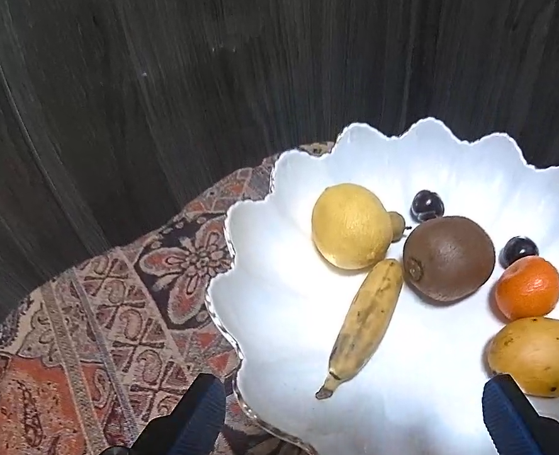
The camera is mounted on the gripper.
does the camera sit more than 0.4 m from the banana at (363, 328)
Reply YES or NO.
NO

Give me the direct distance from the banana at (363, 328) to the patterned cloth at (105, 352). Tell me briefly.
Looks like 0.19 m.

Camera-to-lemon at (352, 224) range? Tell me briefly.
Its depth is about 0.25 m.

Need to know the nearer one: the patterned cloth at (105, 352) or the surface at (260, 34). Tell me briefly.
The patterned cloth at (105, 352) is nearer the lens.

Looking at this photo, what's the depth of the mango at (545, 358)? Tell me briefly.
About 0.17 m from the camera.

How far off is the kiwi at (450, 257) from whoever took this picture? Tell me briefly.
Approximately 0.22 m.

Nearer to camera: the surface at (132, 234), or the tangerine at (526, 287)? Tell me briefly.
Should be the tangerine at (526, 287).

Out of the surface at (523, 95) and the white scalloped plate at (420, 433), which is closer in? Tell me briefly.
The white scalloped plate at (420, 433).

